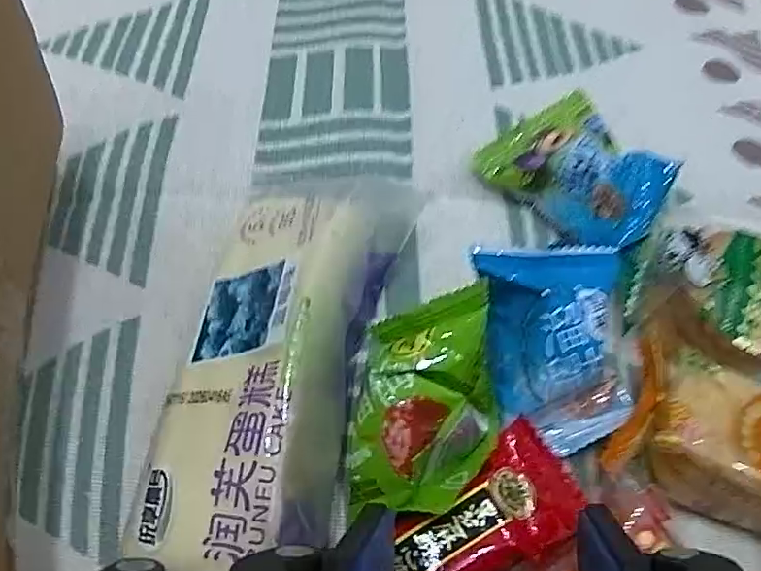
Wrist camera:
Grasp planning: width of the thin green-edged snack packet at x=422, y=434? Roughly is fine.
About 3 cm.
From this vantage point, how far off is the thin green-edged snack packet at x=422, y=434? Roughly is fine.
About 16 cm.
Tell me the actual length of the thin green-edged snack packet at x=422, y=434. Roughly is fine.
About 5 cm.
